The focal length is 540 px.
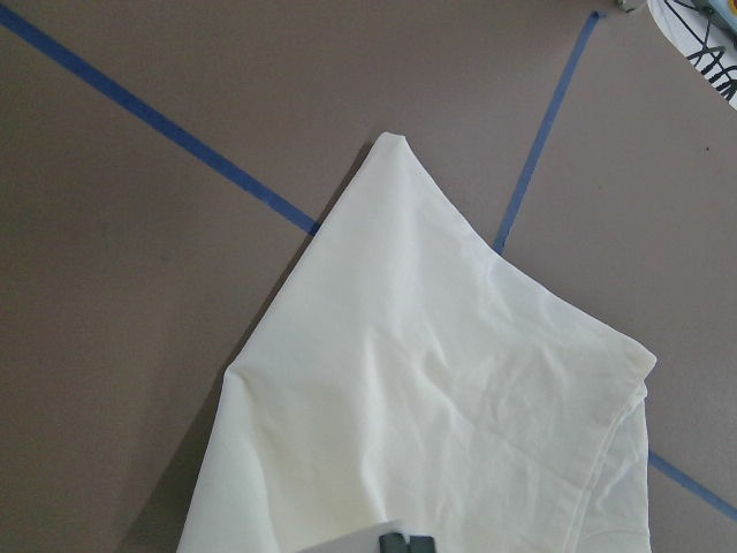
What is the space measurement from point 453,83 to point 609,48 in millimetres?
201

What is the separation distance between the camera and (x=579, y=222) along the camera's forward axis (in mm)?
459

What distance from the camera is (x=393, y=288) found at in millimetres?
364

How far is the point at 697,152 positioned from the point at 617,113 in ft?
0.383

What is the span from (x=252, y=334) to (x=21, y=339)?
118 millimetres

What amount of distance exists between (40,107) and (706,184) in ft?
1.919

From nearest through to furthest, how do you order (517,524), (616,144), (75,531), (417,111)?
(75,531)
(517,524)
(417,111)
(616,144)

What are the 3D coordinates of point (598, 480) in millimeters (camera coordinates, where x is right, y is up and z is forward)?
(173, -152, 404)

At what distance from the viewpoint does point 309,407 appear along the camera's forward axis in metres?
0.319

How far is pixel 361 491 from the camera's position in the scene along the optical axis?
322 millimetres

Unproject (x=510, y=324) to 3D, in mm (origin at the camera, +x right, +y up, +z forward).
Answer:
(106, -33, 400)

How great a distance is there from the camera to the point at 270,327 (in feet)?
1.059

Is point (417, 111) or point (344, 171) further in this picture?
point (417, 111)

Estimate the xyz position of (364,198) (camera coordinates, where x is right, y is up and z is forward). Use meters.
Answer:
(-0.003, 0.056, 0.367)

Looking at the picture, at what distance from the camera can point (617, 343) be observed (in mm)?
437

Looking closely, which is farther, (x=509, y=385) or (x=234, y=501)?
(x=509, y=385)

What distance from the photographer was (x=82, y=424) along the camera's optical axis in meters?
0.277

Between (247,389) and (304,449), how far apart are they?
4.9 cm

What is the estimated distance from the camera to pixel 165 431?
29.3 cm

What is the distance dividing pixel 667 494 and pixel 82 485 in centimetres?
44.5

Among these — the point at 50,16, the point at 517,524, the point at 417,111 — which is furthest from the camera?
the point at 417,111

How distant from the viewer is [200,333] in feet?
1.015
